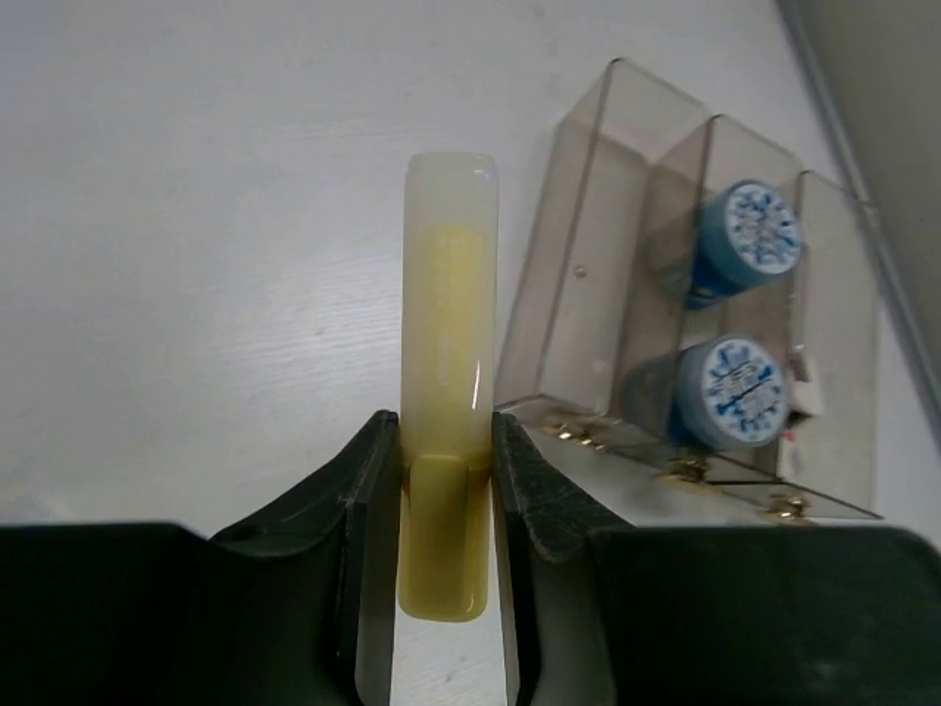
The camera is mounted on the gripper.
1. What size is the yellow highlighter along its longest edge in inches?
Approx. 4 inches
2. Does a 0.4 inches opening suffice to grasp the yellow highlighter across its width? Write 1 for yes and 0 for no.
0
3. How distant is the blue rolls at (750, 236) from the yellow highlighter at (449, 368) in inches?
Approx. 11 inches
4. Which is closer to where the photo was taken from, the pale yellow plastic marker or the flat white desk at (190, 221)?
The pale yellow plastic marker
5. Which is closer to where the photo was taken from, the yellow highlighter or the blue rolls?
The yellow highlighter
